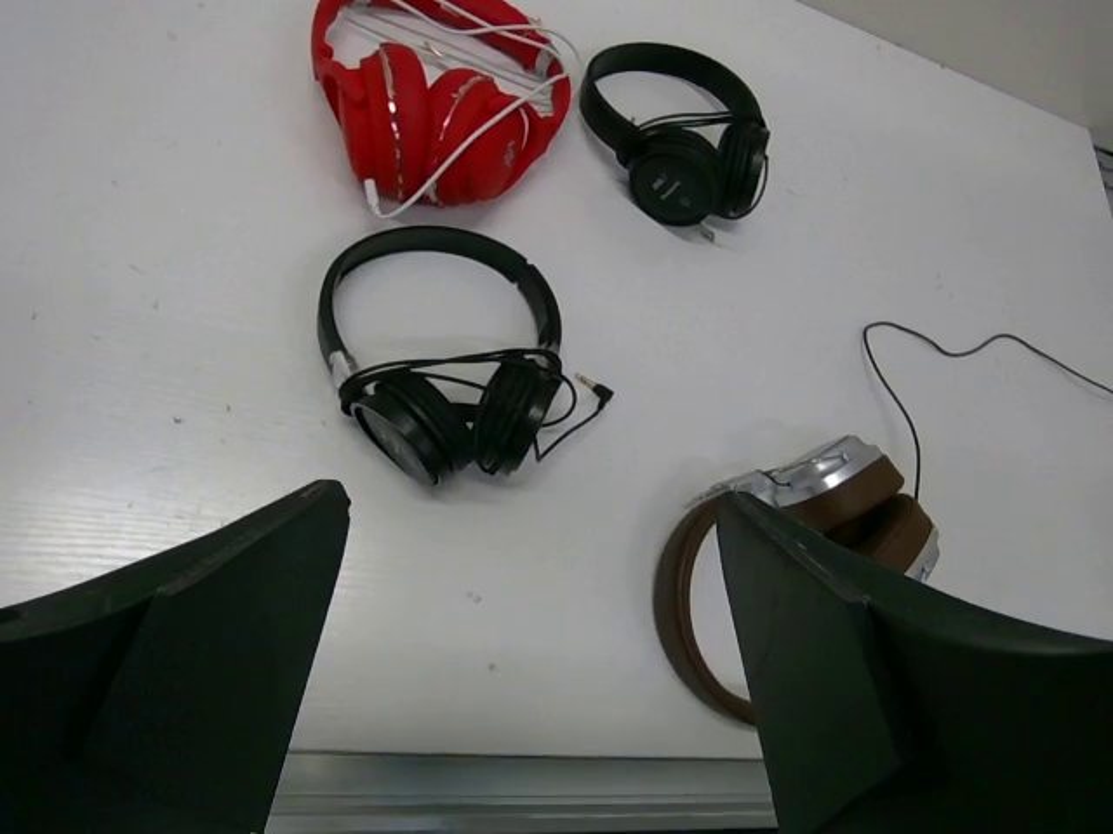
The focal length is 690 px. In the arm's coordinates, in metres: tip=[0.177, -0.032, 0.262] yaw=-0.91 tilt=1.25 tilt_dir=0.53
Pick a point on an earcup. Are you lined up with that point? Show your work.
Earcup: at (673, 169)
Where the gripper would land if lowered vertically: (377, 597)
Offset right in the image ≈ 0.172 m
Offset up in the image ≈ 0.298 m
Image right, in the arm's axes = (cos(yaw), sin(yaw)) = (cos(-0.91), sin(-0.91)) = (0.614, -0.790)
Image up, in the arm's axes = (-sin(yaw), cos(yaw)) = (0.790, 0.614)
Move = offset right × image right + offset up × image up = 0.172 × (0.614, -0.790) + 0.298 × (0.790, 0.614) = (0.341, 0.047) m
Goal = tip + move = (0.177, -0.032) + (0.341, 0.047) = (0.518, 0.015) m
Length of the move = √(0.341² + 0.047²) = 0.344 m
Lined up (within 0.02 m)? 0.344 ≥ 0.02, so no
